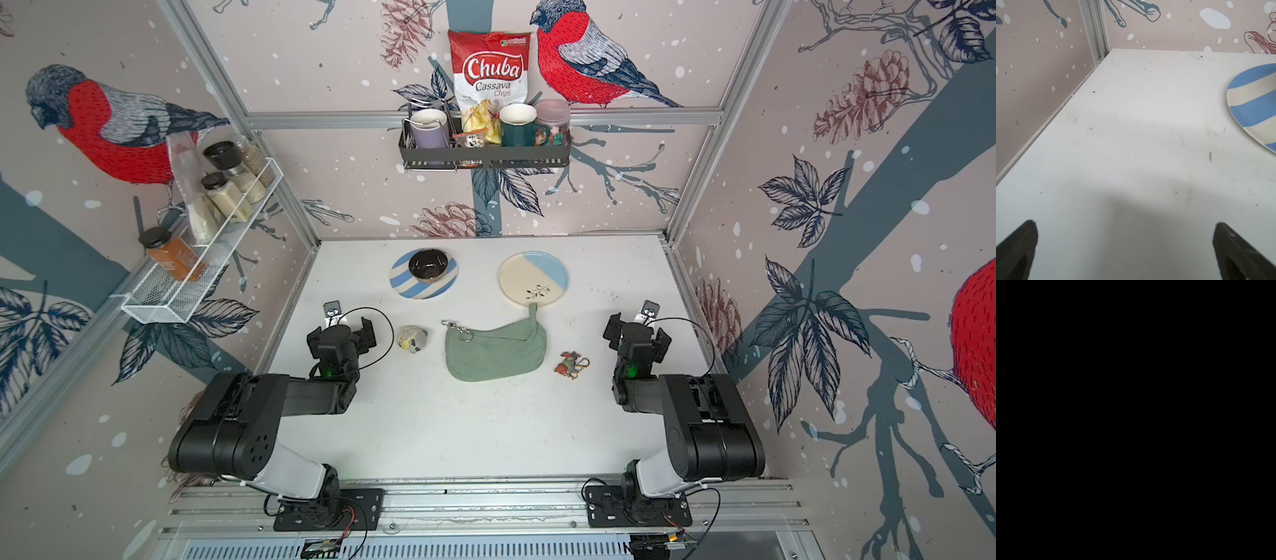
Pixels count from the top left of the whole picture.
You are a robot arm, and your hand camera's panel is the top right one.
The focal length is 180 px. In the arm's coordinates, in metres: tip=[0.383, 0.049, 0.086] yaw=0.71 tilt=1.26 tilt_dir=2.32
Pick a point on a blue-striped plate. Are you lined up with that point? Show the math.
Blue-striped plate: at (1275, 116)
Going straight down, the gripper lands at: (1137, 263)
Gap right in the image ≈ 0.182 m
Gap up in the image ≈ 0.138 m
Image right, in the arm's axes = (cos(yaw), sin(yaw)) = (cos(0.71), sin(0.71)) = (0.758, 0.652)
Image up, in the arm's axes = (-sin(yaw), cos(yaw)) = (-0.652, 0.758)
Move = gap right × image right + gap up × image up = 0.182 × (0.758, 0.652) + 0.138 × (-0.652, 0.758) = (0.048, 0.223) m
New position = tip + move = (0.383, 0.049) + (0.048, 0.223) = (0.431, 0.272) m
Length of the move = √(0.048² + 0.223²) = 0.228 m
Lined up (within 0.02 m)? 0.228 ≥ 0.02, so no
